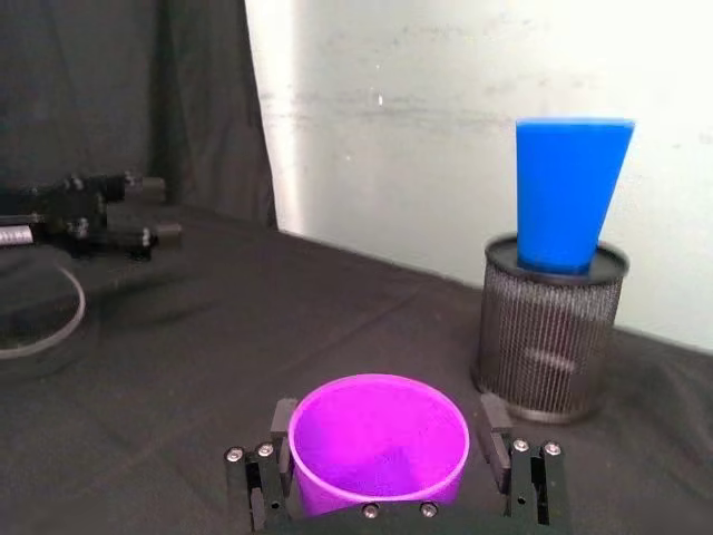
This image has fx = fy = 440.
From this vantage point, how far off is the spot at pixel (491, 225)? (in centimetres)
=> 75.2 cm.
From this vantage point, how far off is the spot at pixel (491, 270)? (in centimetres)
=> 27.4 cm.
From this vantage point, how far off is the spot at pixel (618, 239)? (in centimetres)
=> 62.8 cm.
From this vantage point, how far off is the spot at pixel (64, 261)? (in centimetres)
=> 54.6 cm.
